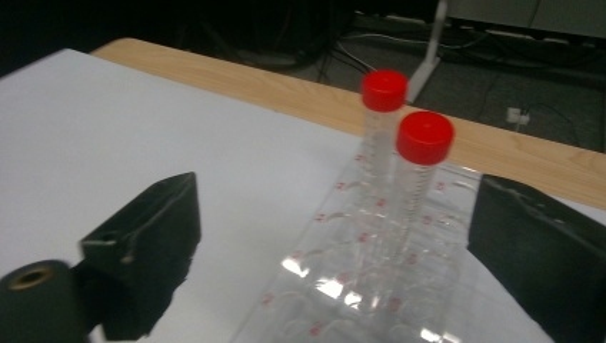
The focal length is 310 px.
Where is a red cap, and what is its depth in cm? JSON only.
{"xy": [426, 132], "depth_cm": 11.6}
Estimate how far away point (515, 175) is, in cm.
28.8
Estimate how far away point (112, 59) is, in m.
0.51
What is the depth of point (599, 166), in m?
0.29
